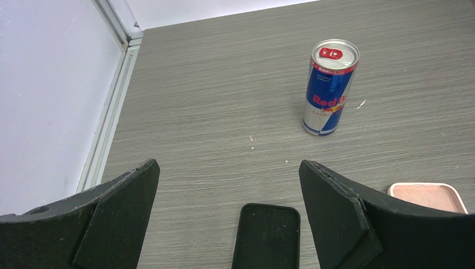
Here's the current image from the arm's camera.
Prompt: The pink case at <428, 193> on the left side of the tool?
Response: No.

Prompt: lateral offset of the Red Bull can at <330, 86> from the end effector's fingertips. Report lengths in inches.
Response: right by 4.4

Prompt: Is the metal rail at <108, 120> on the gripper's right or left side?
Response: left

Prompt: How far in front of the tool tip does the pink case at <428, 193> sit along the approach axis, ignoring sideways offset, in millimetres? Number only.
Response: 53

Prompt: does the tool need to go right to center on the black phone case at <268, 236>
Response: Yes.

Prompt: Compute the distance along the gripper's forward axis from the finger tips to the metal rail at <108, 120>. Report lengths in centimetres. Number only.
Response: 24.4

